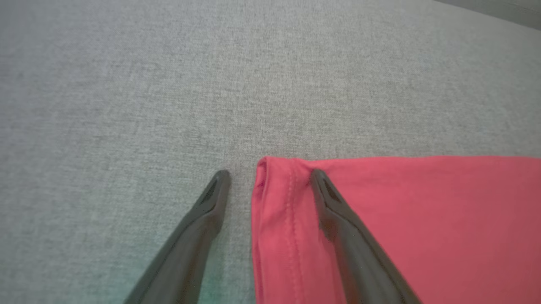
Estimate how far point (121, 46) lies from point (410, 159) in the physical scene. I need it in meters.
Somewhere around 0.180 metres.
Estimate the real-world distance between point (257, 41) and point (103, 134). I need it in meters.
Roughly 0.103 metres in a straight line.
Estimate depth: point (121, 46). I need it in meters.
About 0.122 metres.
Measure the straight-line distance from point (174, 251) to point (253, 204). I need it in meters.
Approximately 0.039 metres.
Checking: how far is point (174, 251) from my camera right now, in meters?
The camera is 0.062 metres from point (174, 251).
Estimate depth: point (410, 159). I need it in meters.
Somewhere near 0.109 metres.
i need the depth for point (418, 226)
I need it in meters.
Close to 0.096 metres.
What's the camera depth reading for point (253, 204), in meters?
0.093 metres, roughly.
